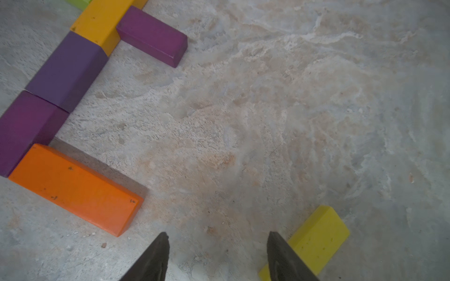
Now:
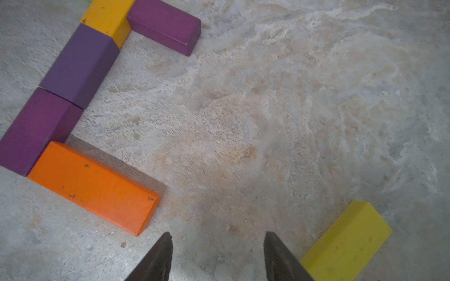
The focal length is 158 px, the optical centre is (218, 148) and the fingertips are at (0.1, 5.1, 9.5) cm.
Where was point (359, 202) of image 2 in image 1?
[324, 206]
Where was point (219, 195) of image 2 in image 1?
[199, 199]
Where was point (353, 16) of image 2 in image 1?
[325, 40]
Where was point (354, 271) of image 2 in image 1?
[316, 268]
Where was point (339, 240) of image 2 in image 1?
[305, 240]
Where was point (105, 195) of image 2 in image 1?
[88, 197]
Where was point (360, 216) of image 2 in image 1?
[323, 219]
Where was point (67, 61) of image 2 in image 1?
[55, 65]
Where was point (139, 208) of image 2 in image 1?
[121, 210]
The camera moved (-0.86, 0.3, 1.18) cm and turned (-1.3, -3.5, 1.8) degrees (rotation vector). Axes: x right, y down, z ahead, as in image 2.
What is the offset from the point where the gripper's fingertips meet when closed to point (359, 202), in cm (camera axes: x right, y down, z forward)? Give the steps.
In image 1: (324, 206)
Lens distortion: small
Without the rotation = (324, 206) rotated by (1.3, 3.5, -1.8) degrees = (339, 201)
Shift in x = 339 − 359 = -20 px
Pixels from centre = 339 − 218 = 121 px
Depth = (focal length × move right − pixels from centre × move ahead) ÷ shift = (158 × (-0.86) − 121 × 1.18) ÷ (-20) = (-135.88 − 142.78) ÷ (-20) = -278.66 ÷ (-20) = 13.9 cm
Right of the camera ≈ 12.5 cm
Down from the camera ≈ 4.4 cm
Offset = (right, down, depth) − fingertips = (12.5, 4.4, 13.9) − (0.1, 5.1, 9.5) = (12.4, -0.7, 4.4) cm
Is that point where the fingertips would close? no
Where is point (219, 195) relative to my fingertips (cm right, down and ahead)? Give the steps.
In image 1: (199, 199)
Lens distortion: small
Without the rotation = (199, 199) rotated by (1.3, 3.5, -1.8) degrees = (210, 195)
Shift in x = 210 − 219 = -9 px, too small to triangulate
Estimated depth ≈ 13.9 cm
Right of the camera ≈ 0.1 cm
Down from the camera ≈ 3.9 cm
Offset = (right, down, depth) − fingertips = (0.1, 3.9, 13.9) − (0.1, 5.1, 9.5) = (0.0, -1.2, 4.4) cm
Is that point where the fingertips would close? no
